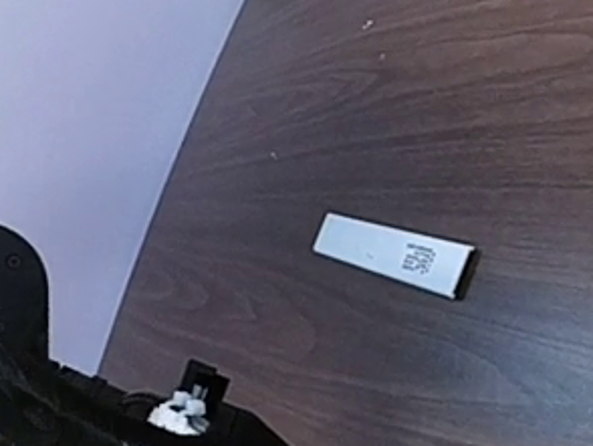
Input: What is the depth value of pixel (477, 188) in cm? A rough figure will do.
Output: 36
Input: Work out which of pixel (230, 122) and pixel (176, 107) is closer to the camera.
Output: pixel (230, 122)
Input: Tell me which of pixel (309, 406) and pixel (577, 79) sits nearer to the lens.
Output: pixel (577, 79)
Input: I'd like the distance from the camera to pixel (81, 107). [cm] A rough figure will do.
Output: 85
Input: how far pixel (81, 107) from pixel (176, 107)
[cm] A rough figure will do.
Output: 13
Input: From where this photo was taken, how far away is pixel (75, 247) in cm? A rough figure will do.
Output: 85
